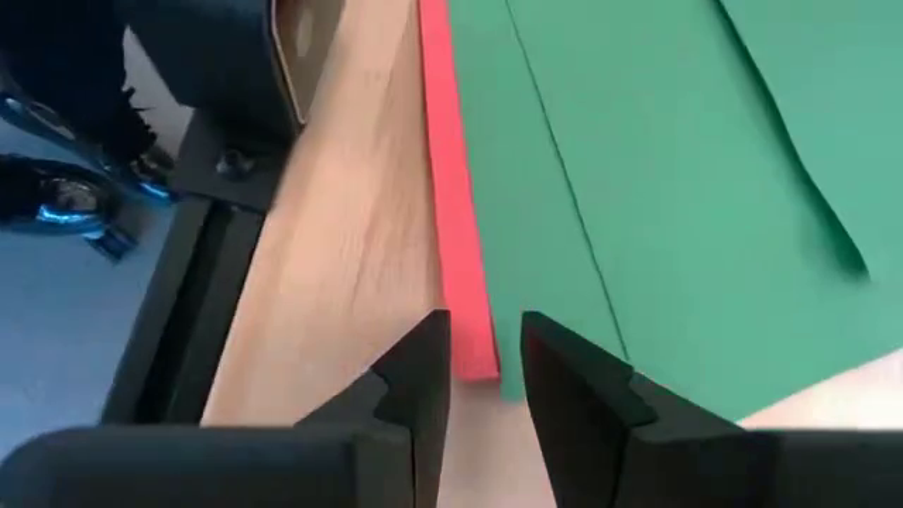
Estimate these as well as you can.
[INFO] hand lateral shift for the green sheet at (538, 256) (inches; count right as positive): 0.6
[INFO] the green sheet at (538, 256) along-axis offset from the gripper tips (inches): 1.0
